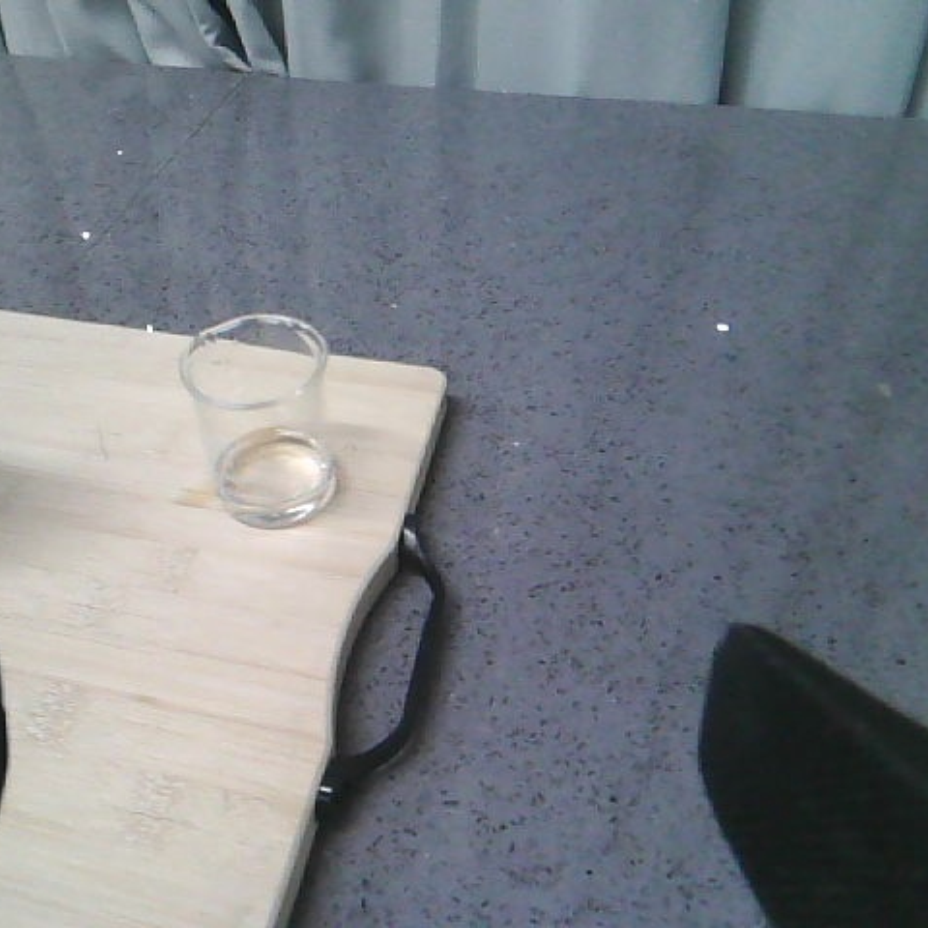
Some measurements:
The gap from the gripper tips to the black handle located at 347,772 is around 0.16 meters.
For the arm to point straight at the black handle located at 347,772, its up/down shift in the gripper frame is 0.11 meters down.
